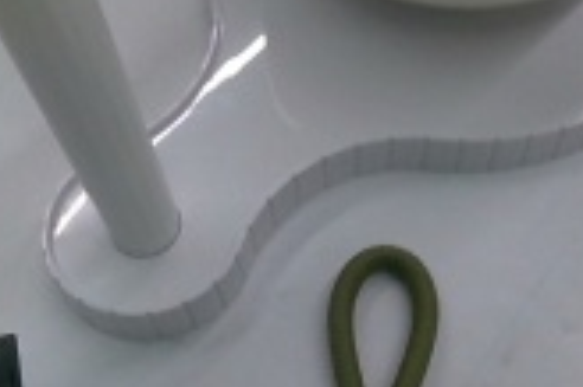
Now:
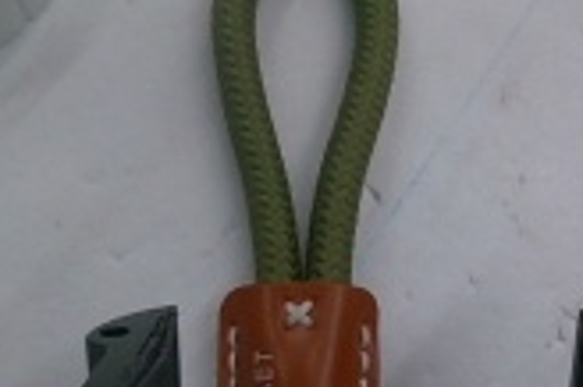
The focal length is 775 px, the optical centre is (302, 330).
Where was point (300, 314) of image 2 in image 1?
out of view
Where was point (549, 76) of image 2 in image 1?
[535, 346]
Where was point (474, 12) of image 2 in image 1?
[488, 307]
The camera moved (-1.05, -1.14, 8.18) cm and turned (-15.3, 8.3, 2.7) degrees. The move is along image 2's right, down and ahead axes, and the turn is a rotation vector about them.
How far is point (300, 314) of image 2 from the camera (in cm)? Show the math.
In image 1: out of view, so can't triangulate
Depth by eye ≈ 11.2 cm
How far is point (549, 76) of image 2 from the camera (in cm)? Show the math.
In image 1: (535, 346)
Lens distortion: small
Without the rotation = (535, 346) rotated by (15.3, -8.3, -2.7) degrees = (417, 129)
Disparity in x = 417 - 549 = -132 px
Pixels from centre = 417 - 302 = 115 px
Depth = (focal length × move right - pixels from centre × move ahead) / disparity = (775 × (-1.05) - 115 × 8.18) / (-132) = (-813.75 - 940.7) / (-132) = -1754.45 / (-132) = 13.3 cm
